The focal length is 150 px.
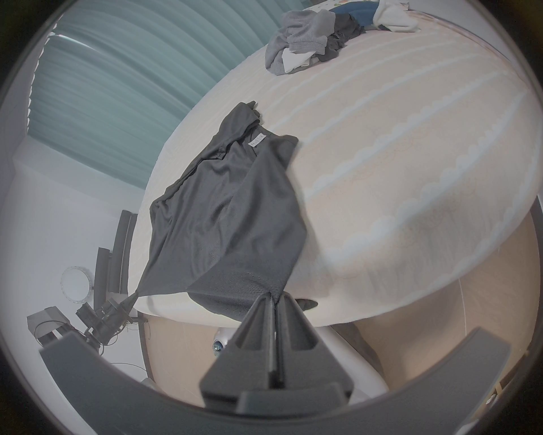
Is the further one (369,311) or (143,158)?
(143,158)

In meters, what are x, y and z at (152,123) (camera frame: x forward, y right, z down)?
(1.182, -1.330, -1.053)

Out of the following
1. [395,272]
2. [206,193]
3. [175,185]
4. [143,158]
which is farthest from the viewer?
[143,158]

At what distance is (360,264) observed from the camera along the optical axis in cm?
11.2

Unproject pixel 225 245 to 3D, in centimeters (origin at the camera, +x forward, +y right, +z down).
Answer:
(17.4, -5.5, 3.4)

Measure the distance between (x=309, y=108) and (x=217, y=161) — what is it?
0.675 ft

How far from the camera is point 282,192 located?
0.539ft

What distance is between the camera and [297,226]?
0.471ft

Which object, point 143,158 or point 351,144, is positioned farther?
point 143,158

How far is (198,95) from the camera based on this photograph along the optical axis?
109.9 centimetres

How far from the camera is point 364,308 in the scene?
0.336 feet

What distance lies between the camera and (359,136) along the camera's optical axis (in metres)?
0.14

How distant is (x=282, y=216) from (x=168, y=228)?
33.5 centimetres

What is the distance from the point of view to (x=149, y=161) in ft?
5.20

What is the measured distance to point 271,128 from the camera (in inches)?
9.20

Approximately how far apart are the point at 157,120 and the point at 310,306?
203.0 centimetres

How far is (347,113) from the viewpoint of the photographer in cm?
15.7

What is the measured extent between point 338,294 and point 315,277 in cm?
2.7

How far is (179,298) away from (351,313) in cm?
30.6

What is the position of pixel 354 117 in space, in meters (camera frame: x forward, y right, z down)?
(0.150, 0.107, -0.129)

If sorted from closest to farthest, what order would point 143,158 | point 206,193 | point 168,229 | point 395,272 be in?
point 395,272
point 206,193
point 168,229
point 143,158

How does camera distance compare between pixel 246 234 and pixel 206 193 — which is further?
pixel 206 193

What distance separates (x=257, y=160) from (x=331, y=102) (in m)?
0.15
